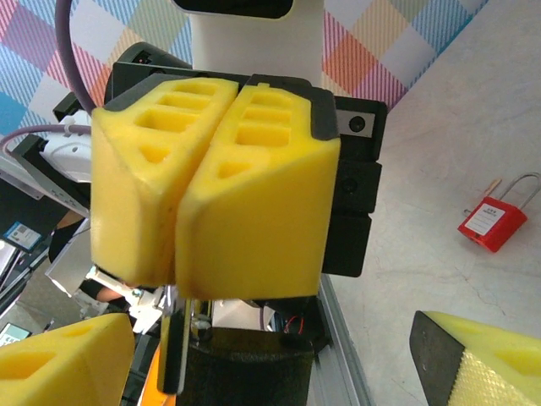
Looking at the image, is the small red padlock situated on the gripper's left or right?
right
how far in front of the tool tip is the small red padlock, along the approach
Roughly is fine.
21 cm
